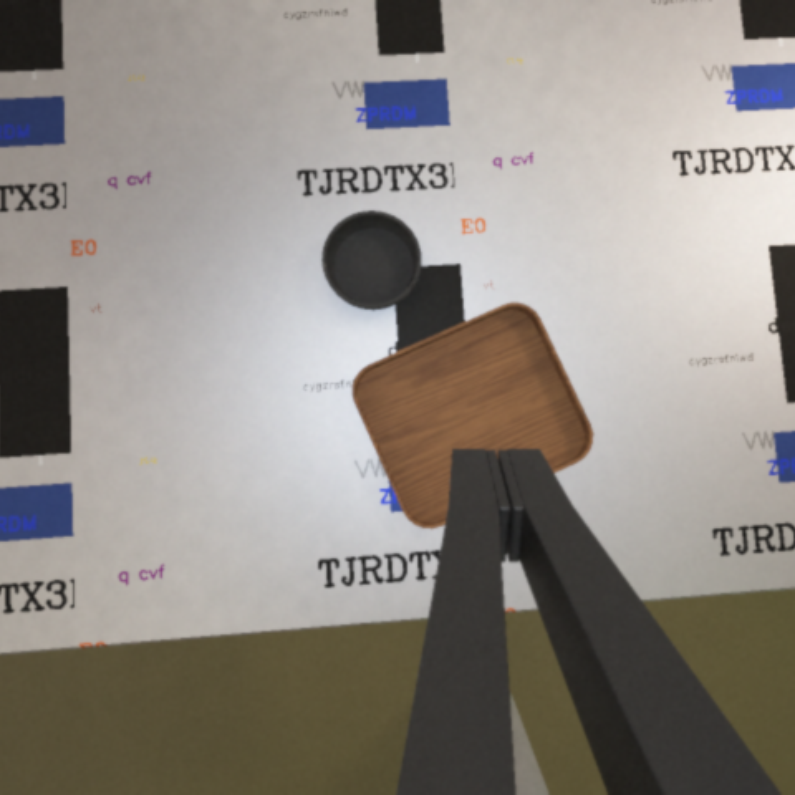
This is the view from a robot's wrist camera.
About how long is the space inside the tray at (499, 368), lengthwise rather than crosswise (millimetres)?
133
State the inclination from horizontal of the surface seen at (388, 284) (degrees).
0
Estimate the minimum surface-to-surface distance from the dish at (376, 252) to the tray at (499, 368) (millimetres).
30
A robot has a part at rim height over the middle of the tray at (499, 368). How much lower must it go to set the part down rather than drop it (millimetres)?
12
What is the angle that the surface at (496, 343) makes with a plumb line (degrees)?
90
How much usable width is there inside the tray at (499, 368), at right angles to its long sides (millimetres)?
112
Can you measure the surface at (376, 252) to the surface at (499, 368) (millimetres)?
118
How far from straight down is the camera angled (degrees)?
5
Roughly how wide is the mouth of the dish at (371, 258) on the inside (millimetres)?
62
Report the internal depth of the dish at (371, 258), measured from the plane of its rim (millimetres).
16
